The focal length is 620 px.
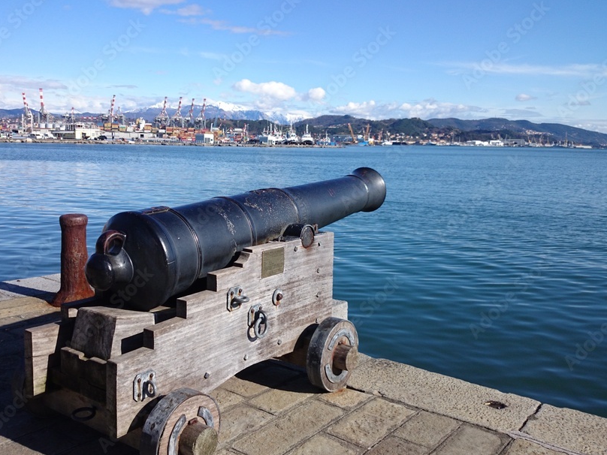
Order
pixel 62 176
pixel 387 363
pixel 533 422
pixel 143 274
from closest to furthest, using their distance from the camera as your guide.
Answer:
1. pixel 143 274
2. pixel 533 422
3. pixel 387 363
4. pixel 62 176

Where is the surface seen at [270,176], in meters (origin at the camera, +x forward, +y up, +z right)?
(45.51, 3.75, -2.42)

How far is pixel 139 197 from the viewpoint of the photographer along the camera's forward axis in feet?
83.2

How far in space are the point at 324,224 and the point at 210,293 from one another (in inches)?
63.7

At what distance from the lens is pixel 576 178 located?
5285 centimetres

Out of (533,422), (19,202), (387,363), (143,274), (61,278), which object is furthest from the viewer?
(19,202)

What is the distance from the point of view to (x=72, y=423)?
362 centimetres

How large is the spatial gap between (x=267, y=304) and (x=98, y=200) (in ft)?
69.1

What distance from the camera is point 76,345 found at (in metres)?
3.27

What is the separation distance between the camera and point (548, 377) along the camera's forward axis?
6783mm

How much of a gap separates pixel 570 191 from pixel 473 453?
36.3 meters

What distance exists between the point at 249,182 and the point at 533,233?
24.3 metres

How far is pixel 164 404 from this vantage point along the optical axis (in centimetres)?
300

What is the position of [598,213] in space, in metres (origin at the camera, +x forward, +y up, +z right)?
(23.71, 0.53, 11.32)

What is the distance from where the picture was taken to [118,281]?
10.6 ft

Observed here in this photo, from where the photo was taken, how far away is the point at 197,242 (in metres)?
3.48

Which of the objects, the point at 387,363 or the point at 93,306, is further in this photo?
the point at 387,363

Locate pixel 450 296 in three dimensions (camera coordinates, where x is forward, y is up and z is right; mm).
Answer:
(9873, -1111, 2347)

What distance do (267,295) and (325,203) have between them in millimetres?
1087

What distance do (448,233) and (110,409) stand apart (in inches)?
593

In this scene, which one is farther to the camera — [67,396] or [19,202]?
[19,202]

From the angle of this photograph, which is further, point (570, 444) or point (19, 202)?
point (19, 202)

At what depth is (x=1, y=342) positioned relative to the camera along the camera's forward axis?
16.2 feet
